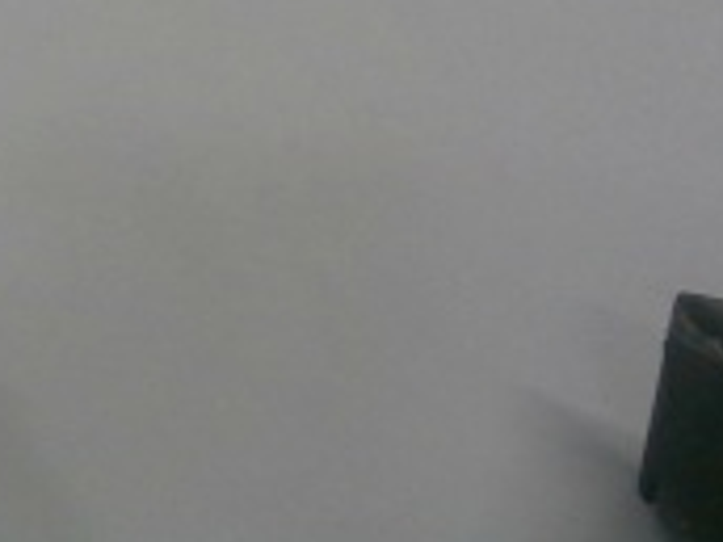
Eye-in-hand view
Which one is less deep in the scene, point (271, 468) or point (695, 153)?
point (271, 468)
I need the actual distance from point (607, 493) to point (641, 111), not the on-screen one. (in metres) A rough figure will do.
0.06
what depth is point (510, 367) at
(in metres) A rough figure will do.
0.12
What distance separates point (607, 493) from the camera in metres? A rough figure will do.
0.11
